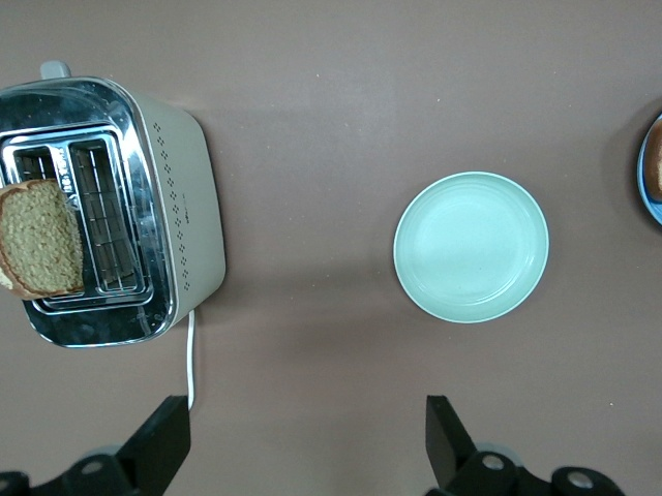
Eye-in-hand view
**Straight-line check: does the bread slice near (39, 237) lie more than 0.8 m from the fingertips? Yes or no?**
No.

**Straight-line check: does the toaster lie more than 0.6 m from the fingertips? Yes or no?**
No.

